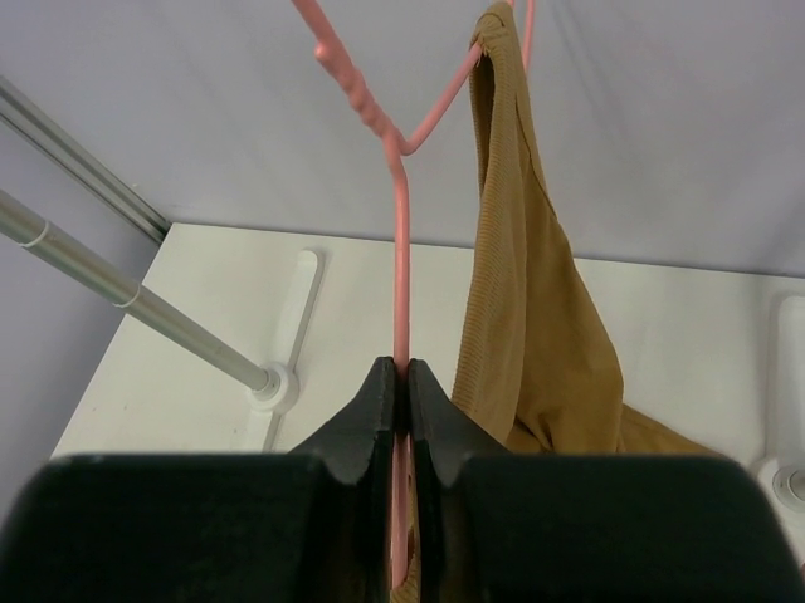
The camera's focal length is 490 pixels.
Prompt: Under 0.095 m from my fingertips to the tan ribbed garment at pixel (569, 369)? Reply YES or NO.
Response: NO

